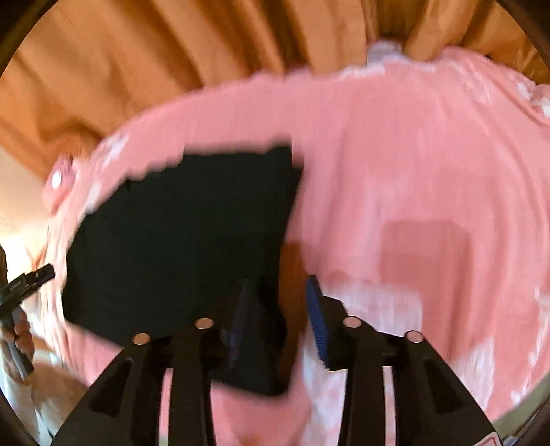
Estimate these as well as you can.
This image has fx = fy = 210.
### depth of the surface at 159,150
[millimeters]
Its depth is about 356 mm.

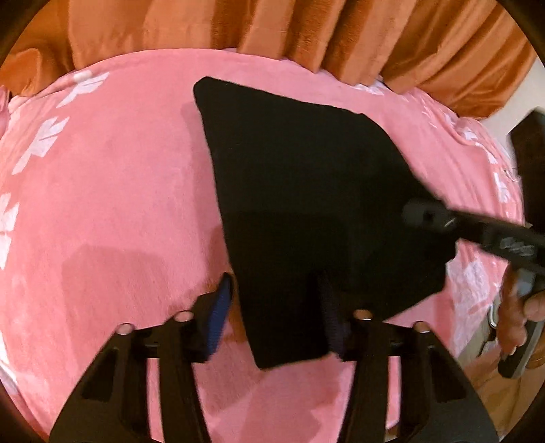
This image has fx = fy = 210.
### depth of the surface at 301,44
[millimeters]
Its depth is about 306 mm.

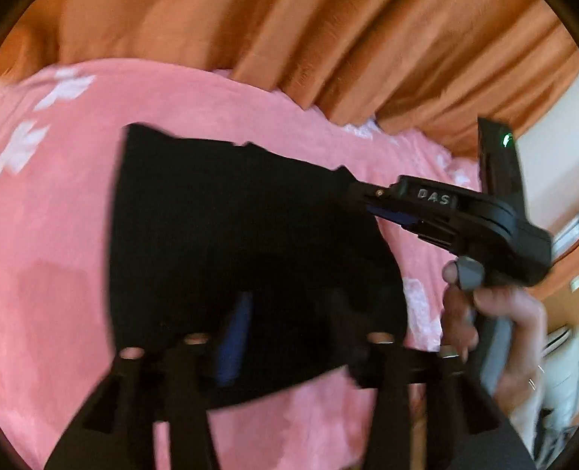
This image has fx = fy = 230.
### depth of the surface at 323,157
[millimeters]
Its depth is about 367 mm.

